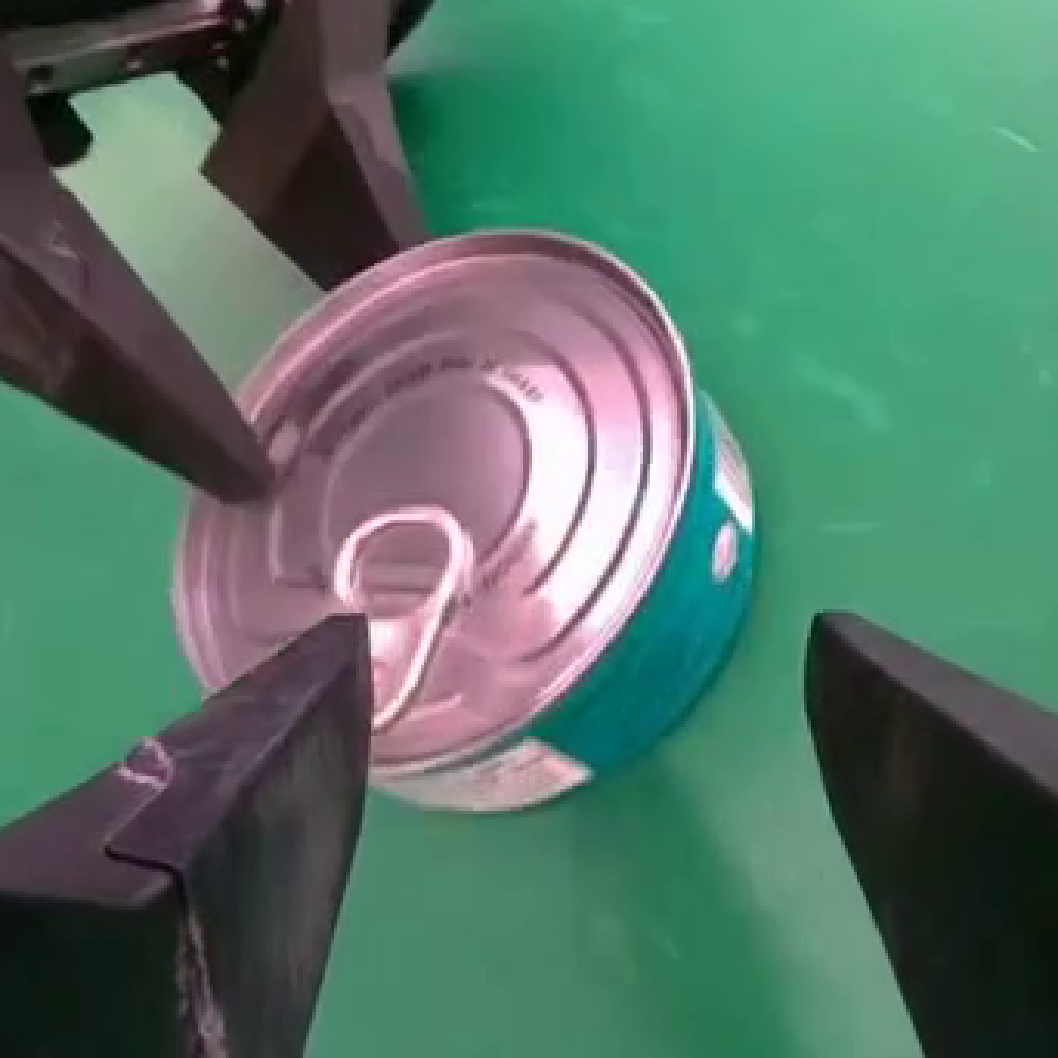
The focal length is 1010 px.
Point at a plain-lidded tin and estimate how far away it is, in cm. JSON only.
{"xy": [477, 406], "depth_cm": 14.9}
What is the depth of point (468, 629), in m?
0.13
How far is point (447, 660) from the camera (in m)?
0.13
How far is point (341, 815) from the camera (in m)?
0.09
